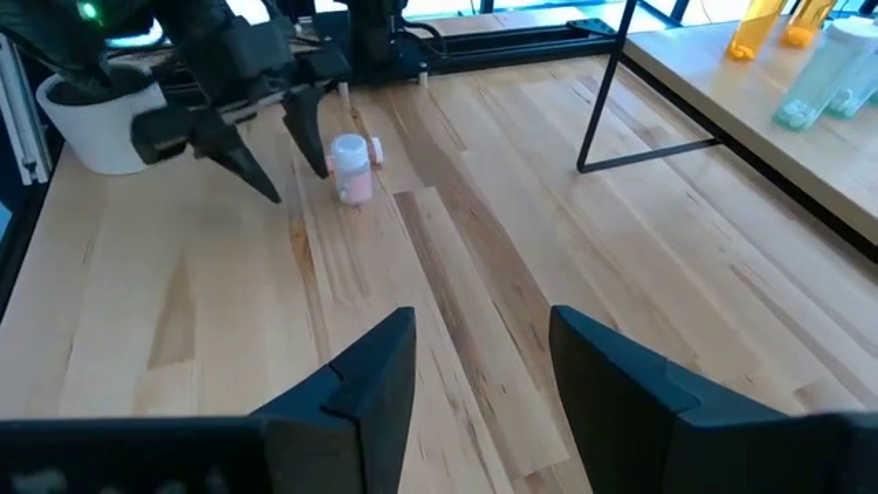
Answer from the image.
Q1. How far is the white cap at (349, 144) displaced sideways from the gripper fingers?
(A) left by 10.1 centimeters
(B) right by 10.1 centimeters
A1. A

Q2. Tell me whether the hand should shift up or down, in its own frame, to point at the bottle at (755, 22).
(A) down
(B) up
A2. B

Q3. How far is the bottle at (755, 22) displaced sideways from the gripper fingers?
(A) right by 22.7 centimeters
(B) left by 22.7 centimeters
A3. A

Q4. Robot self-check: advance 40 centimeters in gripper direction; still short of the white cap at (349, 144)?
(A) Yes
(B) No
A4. B

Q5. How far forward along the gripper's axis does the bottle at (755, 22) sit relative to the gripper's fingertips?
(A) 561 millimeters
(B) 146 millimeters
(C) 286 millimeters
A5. C

